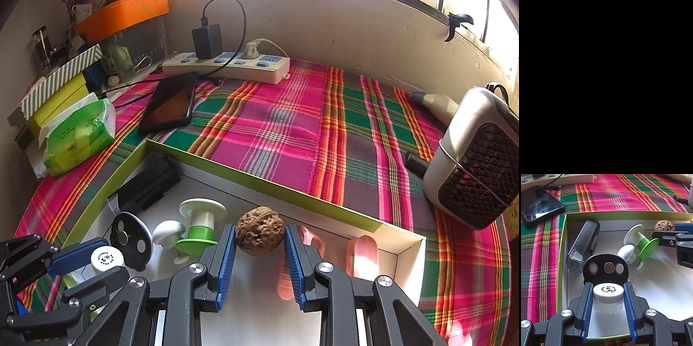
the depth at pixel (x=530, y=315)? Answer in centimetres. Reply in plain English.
The depth is 12.2 cm.
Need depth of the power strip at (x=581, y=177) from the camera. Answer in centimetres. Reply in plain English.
Depth: 30.4 cm.
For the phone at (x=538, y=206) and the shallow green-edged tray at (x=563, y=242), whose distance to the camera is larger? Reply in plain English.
It's the phone.
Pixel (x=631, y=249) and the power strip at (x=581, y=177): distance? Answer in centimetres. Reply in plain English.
Roughly 26.7 cm.
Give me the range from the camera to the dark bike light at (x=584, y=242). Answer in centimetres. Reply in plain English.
Depth: 14.8 cm.
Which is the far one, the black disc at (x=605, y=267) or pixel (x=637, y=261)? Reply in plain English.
Pixel (x=637, y=261), I'd say.
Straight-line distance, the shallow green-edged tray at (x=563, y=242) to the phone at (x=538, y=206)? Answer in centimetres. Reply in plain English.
Estimated: 14.3 cm.
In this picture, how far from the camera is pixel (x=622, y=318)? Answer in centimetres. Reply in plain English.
Depth: 12.7 cm.
